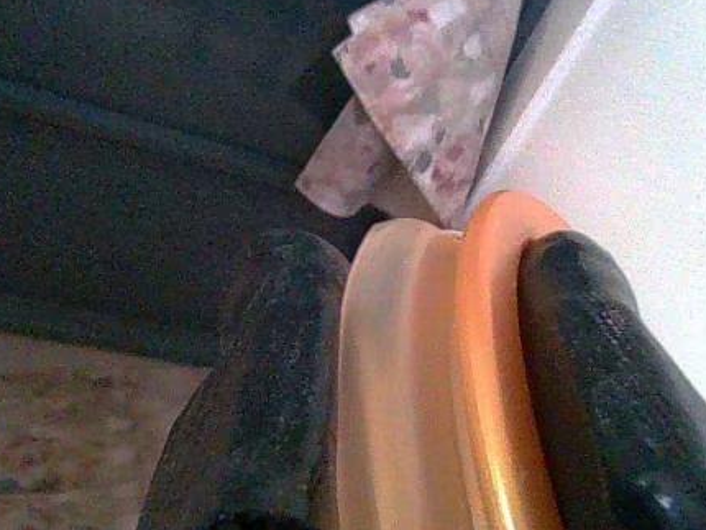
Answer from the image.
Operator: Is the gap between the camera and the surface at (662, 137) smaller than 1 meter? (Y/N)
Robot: Y
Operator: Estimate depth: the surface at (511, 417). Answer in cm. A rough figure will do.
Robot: 7
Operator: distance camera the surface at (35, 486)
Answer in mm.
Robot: 909
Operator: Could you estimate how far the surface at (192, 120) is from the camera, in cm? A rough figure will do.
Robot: 84
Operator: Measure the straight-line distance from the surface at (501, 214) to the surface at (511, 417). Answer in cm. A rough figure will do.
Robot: 3
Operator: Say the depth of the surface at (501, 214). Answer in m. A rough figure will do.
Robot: 0.09
